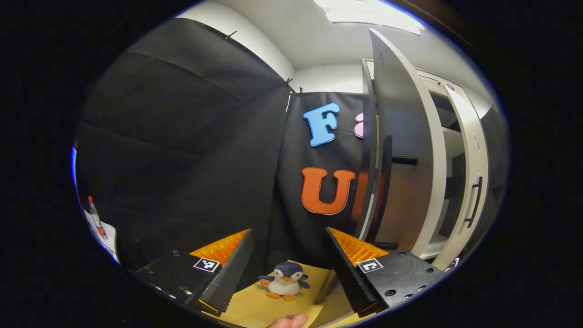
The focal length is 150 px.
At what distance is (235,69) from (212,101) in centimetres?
25.7

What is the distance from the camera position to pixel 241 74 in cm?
59.1

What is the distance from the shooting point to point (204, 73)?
41.7 cm

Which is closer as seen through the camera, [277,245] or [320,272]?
[320,272]

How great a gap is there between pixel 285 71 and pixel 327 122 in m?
1.311

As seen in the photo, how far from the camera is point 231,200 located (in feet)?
2.047

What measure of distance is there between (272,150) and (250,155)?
0.176 meters

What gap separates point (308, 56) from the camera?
4.764 ft

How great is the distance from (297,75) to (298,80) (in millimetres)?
129

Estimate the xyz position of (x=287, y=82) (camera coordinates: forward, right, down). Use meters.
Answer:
(0.972, -0.025, -0.749)

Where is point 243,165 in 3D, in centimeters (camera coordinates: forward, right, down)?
(67.8, -22.9, -0.2)

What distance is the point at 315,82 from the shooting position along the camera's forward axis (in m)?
1.531

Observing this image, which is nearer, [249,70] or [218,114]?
[218,114]

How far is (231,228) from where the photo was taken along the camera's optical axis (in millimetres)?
616

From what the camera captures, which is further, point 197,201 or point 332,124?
point 332,124

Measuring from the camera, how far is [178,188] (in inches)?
16.51

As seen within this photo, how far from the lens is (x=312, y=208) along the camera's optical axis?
31.51 inches
